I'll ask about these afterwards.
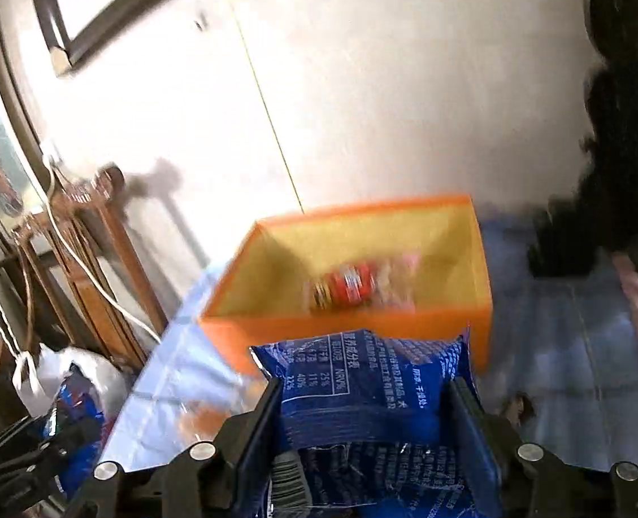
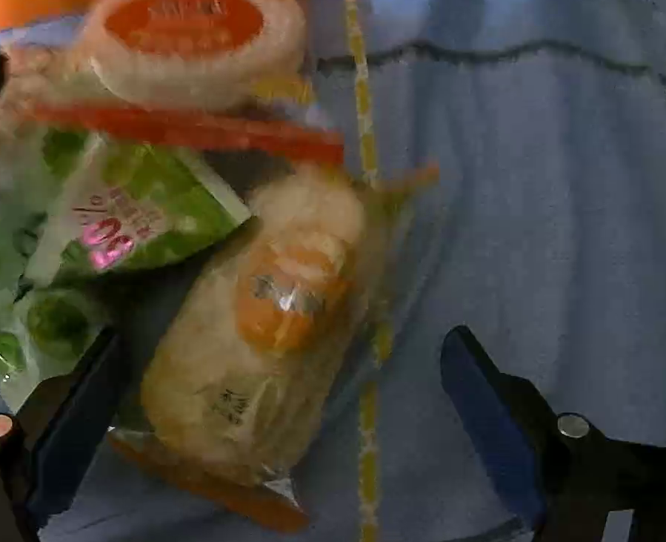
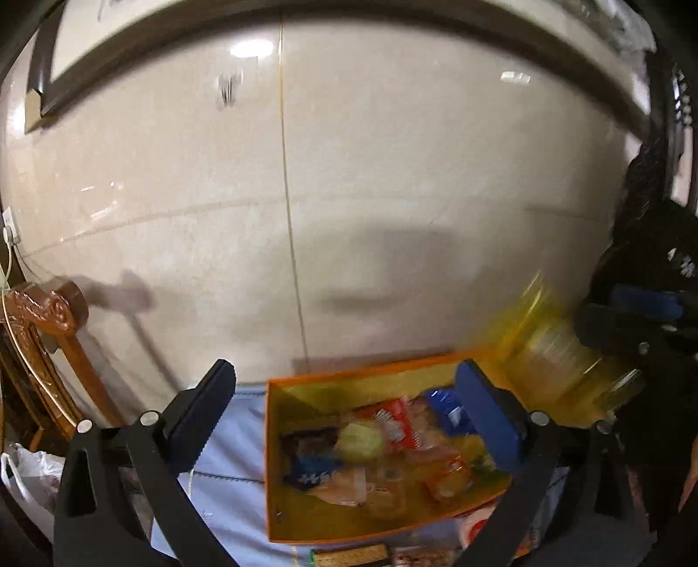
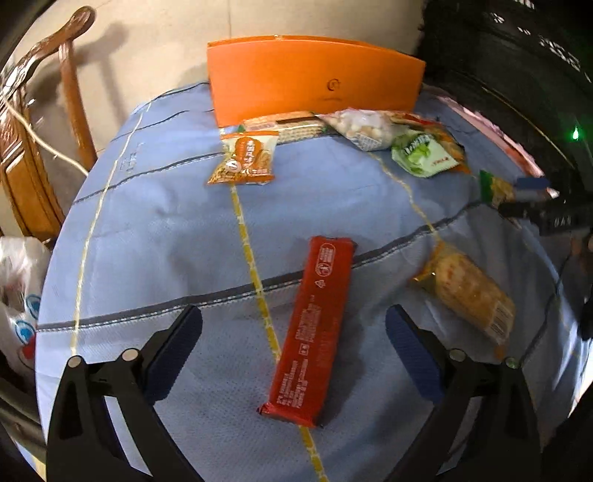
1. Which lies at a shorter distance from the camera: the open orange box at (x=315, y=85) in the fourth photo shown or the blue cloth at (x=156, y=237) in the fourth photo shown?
the blue cloth
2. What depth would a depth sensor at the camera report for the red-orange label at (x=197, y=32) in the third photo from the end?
0.122 metres
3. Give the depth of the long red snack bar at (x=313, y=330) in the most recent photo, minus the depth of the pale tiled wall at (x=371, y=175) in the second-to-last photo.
-0.160 metres
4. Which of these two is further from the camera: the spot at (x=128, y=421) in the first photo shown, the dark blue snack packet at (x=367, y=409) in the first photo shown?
the spot at (x=128, y=421) in the first photo shown
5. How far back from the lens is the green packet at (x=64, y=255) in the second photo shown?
0.102 metres
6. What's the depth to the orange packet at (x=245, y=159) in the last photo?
0.197 metres
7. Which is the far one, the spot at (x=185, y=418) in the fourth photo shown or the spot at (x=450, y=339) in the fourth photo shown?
the spot at (x=450, y=339) in the fourth photo shown
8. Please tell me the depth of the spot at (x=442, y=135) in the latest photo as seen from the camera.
0.239 metres
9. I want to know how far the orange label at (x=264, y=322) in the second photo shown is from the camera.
0.103 metres
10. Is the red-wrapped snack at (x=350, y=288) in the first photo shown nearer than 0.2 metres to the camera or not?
no
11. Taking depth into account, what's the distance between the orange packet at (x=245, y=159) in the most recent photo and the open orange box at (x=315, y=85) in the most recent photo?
0.153 metres
